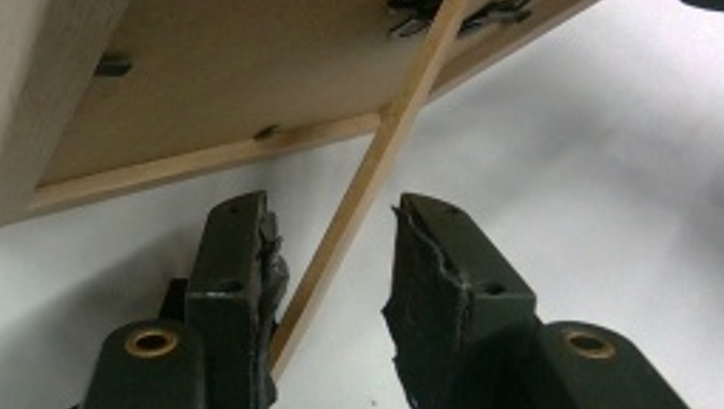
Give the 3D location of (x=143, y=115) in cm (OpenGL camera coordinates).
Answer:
(-4.1, 1.7, -11.2)

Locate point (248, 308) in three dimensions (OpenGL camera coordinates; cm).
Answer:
(-1.4, -1.2, -7.2)

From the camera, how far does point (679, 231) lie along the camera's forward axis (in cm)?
24.5

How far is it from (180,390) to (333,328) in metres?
0.09

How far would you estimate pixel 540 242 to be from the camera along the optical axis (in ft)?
0.67

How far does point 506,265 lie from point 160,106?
69 mm

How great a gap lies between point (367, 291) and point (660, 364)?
0.328 ft

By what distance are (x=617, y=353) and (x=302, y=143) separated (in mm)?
114

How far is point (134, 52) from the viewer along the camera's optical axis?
3.50 inches

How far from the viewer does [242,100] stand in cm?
13.0

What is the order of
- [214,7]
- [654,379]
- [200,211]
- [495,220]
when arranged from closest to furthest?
[654,379]
[214,7]
[200,211]
[495,220]

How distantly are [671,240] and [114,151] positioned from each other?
0.20 metres

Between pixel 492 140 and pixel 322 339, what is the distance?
0.11 metres

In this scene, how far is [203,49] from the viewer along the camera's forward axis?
99 millimetres

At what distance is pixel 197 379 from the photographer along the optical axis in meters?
0.06

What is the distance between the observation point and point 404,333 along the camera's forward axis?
3.77 inches

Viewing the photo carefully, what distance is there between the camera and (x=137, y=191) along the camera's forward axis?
0.466 feet

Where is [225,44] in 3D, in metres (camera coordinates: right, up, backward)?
(-0.023, 0.026, -0.101)

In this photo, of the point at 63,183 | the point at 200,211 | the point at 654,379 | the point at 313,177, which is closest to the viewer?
the point at 654,379

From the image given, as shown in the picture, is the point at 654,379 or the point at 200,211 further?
the point at 200,211

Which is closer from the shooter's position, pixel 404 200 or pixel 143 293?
pixel 404 200

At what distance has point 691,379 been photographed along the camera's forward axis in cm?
20.1

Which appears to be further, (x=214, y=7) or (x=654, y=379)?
(x=214, y=7)
